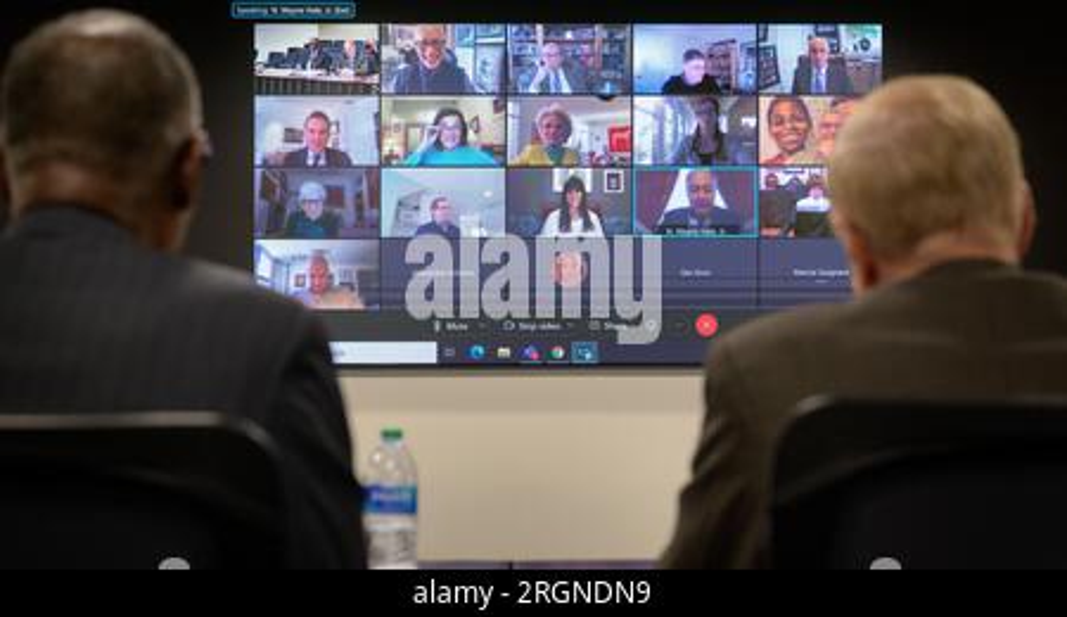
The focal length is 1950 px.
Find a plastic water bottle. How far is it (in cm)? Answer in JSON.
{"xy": [392, 504], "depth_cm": 285.1}
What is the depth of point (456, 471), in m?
3.674
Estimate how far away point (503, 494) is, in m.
3.681
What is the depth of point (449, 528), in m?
3.676
